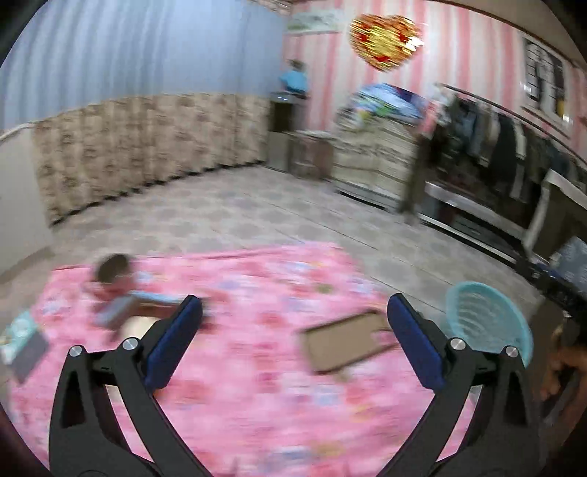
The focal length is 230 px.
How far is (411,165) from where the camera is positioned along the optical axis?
176.1 centimetres

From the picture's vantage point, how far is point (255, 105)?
99.43 inches

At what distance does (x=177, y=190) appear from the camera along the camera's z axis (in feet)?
6.50

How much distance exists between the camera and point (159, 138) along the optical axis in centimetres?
185.1

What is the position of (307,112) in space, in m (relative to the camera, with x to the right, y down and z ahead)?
(0.193, -1.552, 2.611)

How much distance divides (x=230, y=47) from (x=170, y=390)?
2908 millimetres

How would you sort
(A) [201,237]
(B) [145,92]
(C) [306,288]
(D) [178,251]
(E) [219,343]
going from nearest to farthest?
(E) [219,343]
(C) [306,288]
(D) [178,251]
(A) [201,237]
(B) [145,92]

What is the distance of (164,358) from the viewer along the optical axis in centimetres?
6.6

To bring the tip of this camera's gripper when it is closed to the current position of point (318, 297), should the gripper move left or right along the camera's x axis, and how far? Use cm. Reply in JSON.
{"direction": "right", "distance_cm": 4.2}

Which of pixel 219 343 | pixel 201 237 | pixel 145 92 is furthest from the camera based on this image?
pixel 145 92

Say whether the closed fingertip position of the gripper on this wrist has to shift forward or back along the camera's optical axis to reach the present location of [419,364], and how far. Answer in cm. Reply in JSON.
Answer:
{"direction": "back", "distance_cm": 6.3}

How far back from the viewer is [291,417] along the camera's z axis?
190 mm

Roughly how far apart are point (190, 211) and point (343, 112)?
1.66 meters

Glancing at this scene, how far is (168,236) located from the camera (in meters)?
1.29

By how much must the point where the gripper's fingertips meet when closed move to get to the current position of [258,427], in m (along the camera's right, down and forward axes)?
(-0.037, 0.172, 0.044)

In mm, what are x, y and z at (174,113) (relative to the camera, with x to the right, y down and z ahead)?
(-1209, -1230, 1847)

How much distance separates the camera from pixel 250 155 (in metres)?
2.84

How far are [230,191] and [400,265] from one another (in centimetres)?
158.6

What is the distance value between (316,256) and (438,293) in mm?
1041

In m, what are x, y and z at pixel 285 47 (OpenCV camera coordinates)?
(-0.097, -2.597, 2.374)

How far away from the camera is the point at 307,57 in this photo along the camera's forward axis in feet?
7.50

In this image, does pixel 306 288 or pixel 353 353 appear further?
pixel 306 288

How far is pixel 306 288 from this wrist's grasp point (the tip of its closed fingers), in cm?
25.8

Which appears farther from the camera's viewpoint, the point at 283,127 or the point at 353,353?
the point at 283,127

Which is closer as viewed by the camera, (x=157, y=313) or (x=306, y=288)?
(x=157, y=313)

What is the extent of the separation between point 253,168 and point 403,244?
6.716 feet

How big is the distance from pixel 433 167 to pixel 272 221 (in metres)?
1.56
